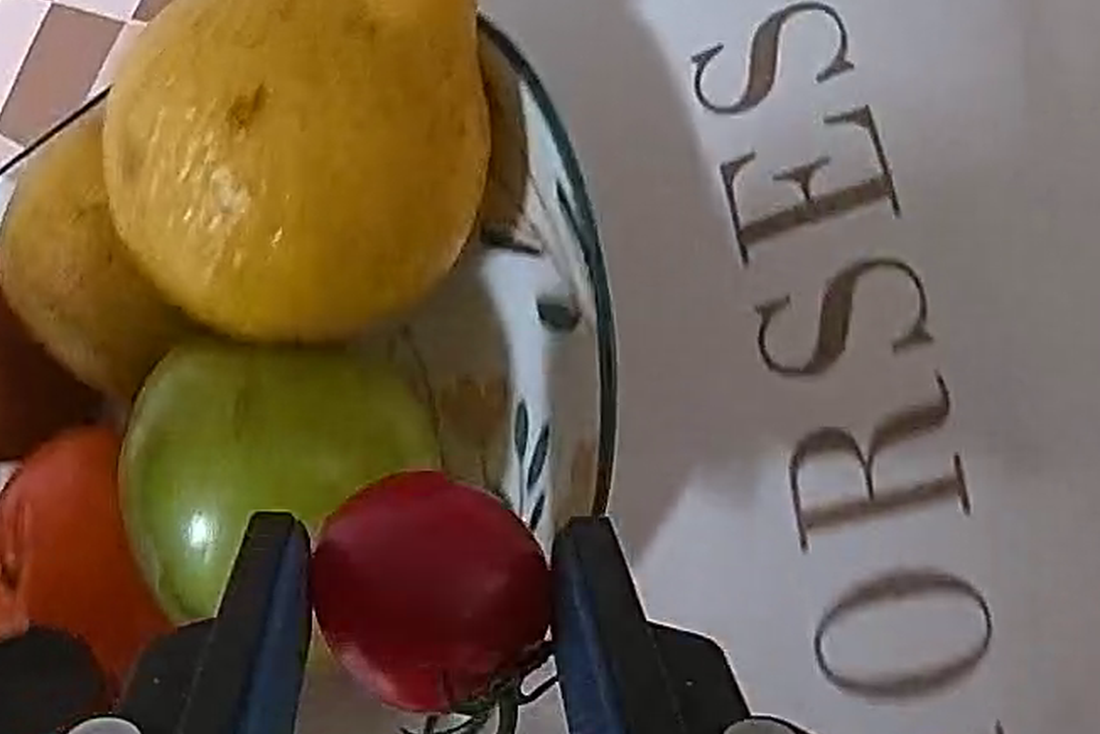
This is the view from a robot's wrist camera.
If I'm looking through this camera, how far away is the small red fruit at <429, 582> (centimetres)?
About 11.2cm.
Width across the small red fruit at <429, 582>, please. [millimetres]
About 27mm.
